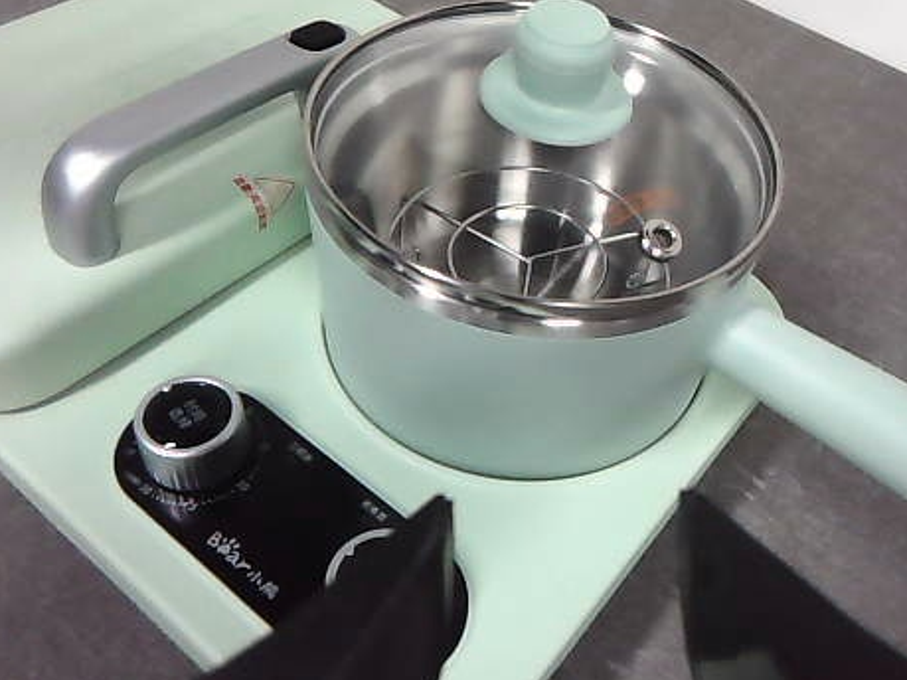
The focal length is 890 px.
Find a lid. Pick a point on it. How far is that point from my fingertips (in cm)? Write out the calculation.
Where the fingertips would meet: pixel (570, 523), depth ≈ 12.3 cm
Lid: pixel (510, 204), depth ≈ 34.6 cm
Ahead = object depth - fingertip depth = 34.6 - 12.3 = 22.3 cm
Right of the fingertips ≈ -2.1 cm
Down from the fingertips ≈ -7.0 cm
Distance = √(ahead² + right² + down²) = √(22.3² + (-2.1)² + (-7.0)²) = 23.5 cm
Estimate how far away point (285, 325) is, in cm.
34.1
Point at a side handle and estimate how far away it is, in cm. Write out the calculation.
Location: (123, 139)
Opposite edges: (47, 236), (266, 42)
Size in the image = √((266 - 47)² + (236 - 42)²) = 293 px
Physical size ≈ 10.3 cm
Distance from the camera = focal length × physical size / size in the image = 890 × 10.3 / 293 = 31.3 cm
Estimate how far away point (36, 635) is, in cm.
30.9
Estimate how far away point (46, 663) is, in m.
0.30
